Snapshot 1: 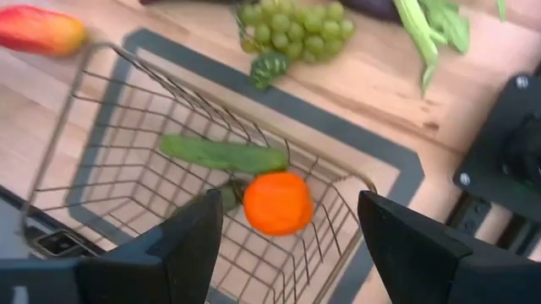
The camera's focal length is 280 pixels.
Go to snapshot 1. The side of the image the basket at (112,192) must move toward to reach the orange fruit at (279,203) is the right.
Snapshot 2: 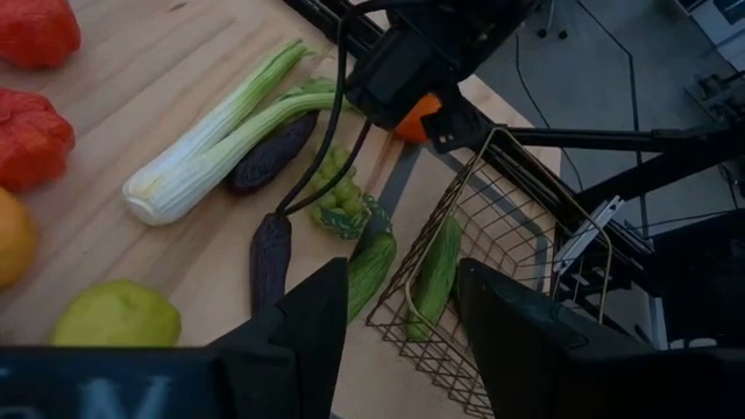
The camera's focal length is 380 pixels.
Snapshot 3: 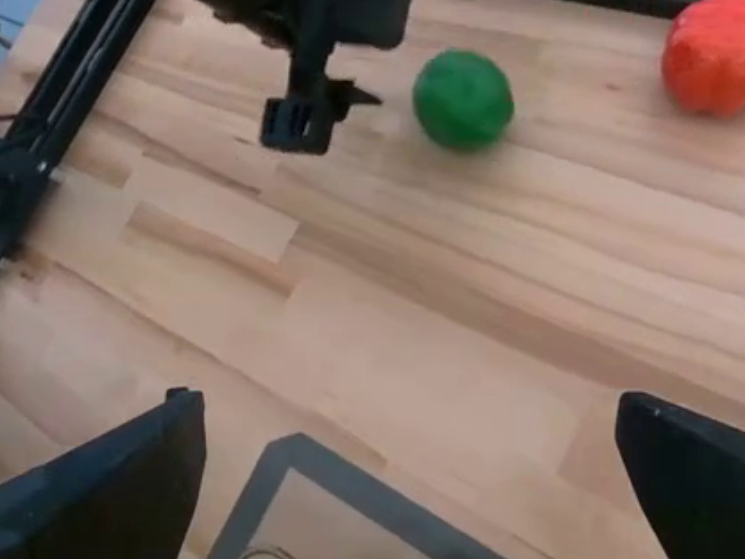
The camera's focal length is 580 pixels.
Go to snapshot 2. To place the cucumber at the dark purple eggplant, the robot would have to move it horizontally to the left in the image.
